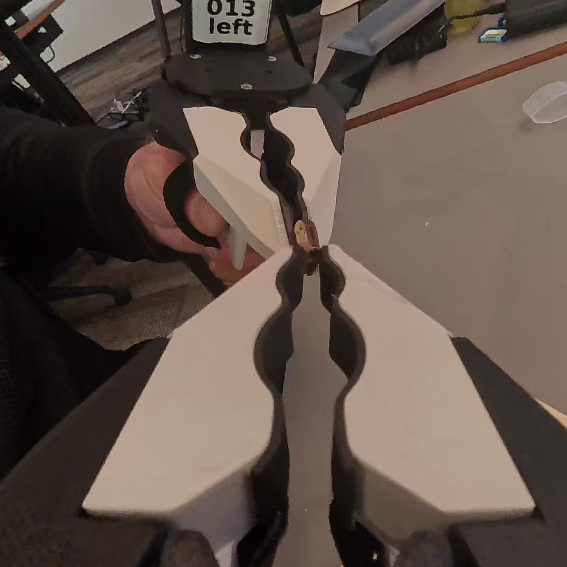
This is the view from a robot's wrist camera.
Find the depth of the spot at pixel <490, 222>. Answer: About 13.4 inches.
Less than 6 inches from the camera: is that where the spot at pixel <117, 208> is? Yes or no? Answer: No.
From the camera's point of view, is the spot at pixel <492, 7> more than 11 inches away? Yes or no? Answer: Yes.
